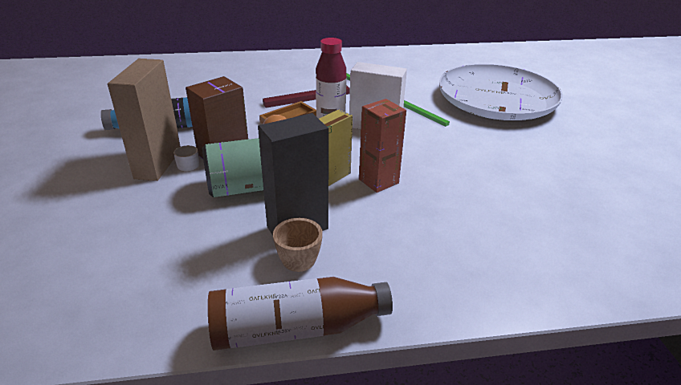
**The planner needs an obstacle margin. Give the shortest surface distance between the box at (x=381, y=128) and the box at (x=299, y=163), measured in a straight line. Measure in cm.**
8.7

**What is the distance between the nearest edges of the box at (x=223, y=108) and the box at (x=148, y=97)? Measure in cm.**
2.8

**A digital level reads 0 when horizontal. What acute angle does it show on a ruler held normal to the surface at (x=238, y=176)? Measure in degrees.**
13

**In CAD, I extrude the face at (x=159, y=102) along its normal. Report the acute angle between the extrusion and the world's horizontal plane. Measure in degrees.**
0

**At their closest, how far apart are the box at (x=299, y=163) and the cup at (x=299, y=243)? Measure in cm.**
0.5

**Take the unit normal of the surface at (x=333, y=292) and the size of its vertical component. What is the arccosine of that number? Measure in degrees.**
16

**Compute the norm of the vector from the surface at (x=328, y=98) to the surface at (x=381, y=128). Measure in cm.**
18.2

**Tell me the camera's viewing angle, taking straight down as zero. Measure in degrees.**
54

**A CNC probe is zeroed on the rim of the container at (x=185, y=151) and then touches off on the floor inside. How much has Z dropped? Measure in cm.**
2.0

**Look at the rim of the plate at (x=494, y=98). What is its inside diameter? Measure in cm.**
19.9

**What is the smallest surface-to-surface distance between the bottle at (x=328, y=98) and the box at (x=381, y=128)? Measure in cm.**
12.9

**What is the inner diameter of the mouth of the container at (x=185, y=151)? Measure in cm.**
2.9

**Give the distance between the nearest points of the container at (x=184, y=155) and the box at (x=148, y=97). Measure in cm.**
0.9

